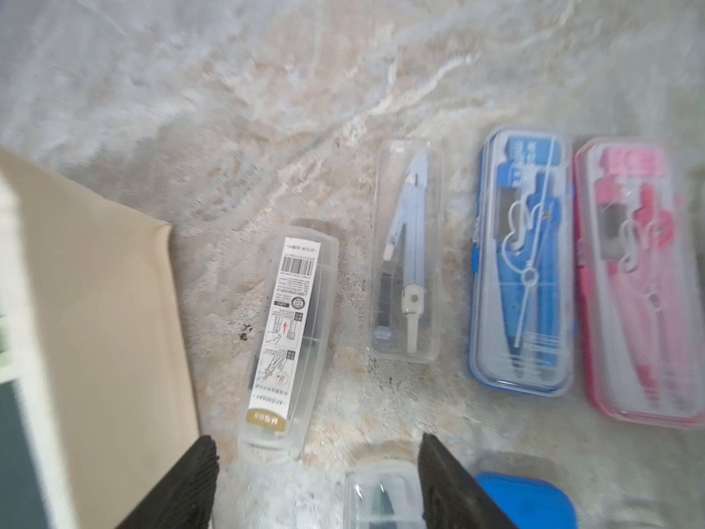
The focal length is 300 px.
### What's the span of the blue compass case @ (x=521, y=266) along its longest direction (centimetres)?
It measures roughly 15.5 cm.

### Between the solid blue case @ (x=524, y=498) and the canvas bag, which is further from where the shot was taken?
The solid blue case, I'd say.

### Tell me the width of the grey compass in the real world. Report lengths in centimetres.
About 4.4 cm across.

